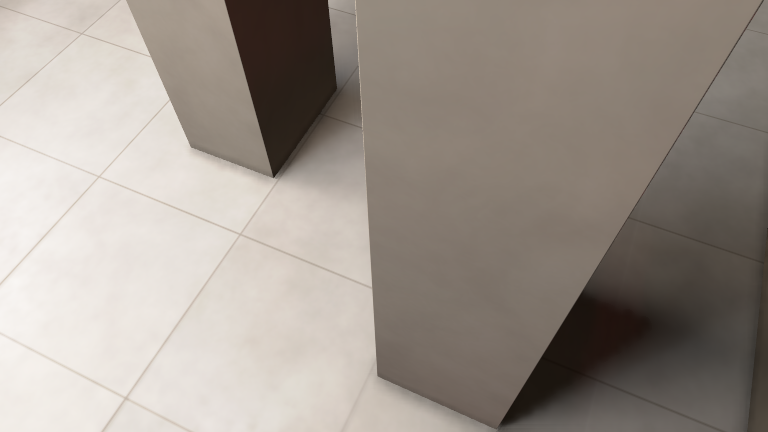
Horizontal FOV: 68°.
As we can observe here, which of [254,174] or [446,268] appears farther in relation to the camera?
[254,174]

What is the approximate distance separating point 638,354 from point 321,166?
3.959 ft

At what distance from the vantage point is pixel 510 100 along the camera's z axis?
2.069 ft

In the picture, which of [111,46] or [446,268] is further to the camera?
[111,46]

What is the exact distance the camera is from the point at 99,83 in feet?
7.66

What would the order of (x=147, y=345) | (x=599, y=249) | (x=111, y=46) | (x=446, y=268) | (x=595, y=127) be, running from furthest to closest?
(x=111, y=46), (x=147, y=345), (x=446, y=268), (x=599, y=249), (x=595, y=127)

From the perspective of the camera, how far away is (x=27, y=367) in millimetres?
1674

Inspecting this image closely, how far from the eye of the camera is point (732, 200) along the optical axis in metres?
1.98

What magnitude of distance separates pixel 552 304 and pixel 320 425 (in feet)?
2.95

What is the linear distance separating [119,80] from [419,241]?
1.90 meters

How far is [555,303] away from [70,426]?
1389mm

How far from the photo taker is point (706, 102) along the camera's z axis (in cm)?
224.3

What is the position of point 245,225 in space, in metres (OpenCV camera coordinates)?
(-0.470, 0.032, 1.943)

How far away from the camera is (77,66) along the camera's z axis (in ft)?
7.85

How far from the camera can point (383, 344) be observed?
1.42m

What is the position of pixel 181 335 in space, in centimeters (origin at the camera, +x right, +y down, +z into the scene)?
(-61.0, 36.0, 172.5)

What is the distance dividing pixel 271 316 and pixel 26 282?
0.81 meters

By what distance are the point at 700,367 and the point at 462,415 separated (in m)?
0.71

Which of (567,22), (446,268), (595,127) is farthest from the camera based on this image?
(446,268)

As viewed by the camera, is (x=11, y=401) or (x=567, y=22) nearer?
(x=567, y=22)

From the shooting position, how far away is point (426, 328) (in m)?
1.22

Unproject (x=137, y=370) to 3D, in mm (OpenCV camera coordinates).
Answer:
(-718, 450, 1666)

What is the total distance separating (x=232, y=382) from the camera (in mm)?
1643
